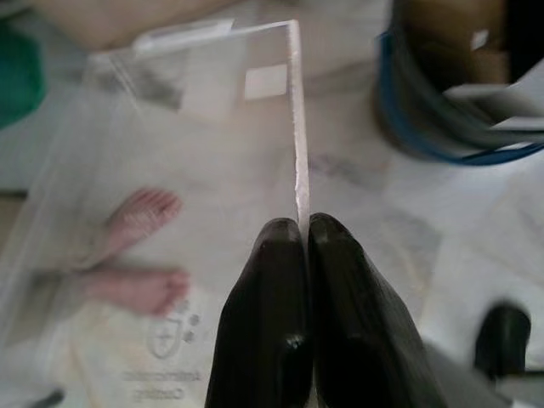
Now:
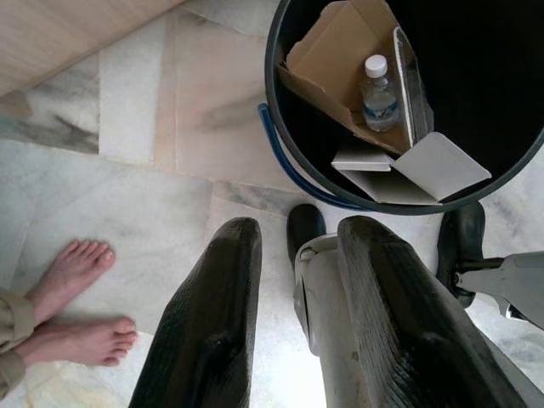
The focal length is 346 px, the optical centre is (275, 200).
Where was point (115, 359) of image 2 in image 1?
[164, 309]
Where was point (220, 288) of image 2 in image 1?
on the gripper
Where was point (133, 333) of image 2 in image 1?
[186, 286]
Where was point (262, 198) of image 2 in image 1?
[333, 168]
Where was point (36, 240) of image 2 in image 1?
[107, 184]
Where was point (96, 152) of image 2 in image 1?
[179, 108]
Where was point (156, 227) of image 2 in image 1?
[226, 184]
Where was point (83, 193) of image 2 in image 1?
[160, 144]
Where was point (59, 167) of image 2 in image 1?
[141, 118]
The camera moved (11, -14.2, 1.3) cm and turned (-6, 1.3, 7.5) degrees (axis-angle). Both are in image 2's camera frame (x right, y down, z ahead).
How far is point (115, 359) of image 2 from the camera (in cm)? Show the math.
Same point in image 1: (164, 309)
Lens distortion: small
Without the rotation = (164, 309) rotated by (6, -1.3, -7.5) degrees = (171, 285)
Parallax in y = 285 - 359 = -74 px
Pixels from centre = 285 - 200 = 85 px
Depth = (focal length * move down - pixels from centre * move ahead) / parallax = (346 * (-14.2) - 85 * 1.3) / (-74) = (-4913.2 - 110.5) / (-74) = -5023.7 / (-74) = 67.9 cm
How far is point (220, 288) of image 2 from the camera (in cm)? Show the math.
Same point in image 1: it moves with the camera, so can't triangulate
Estimated depth: about 6.5 cm
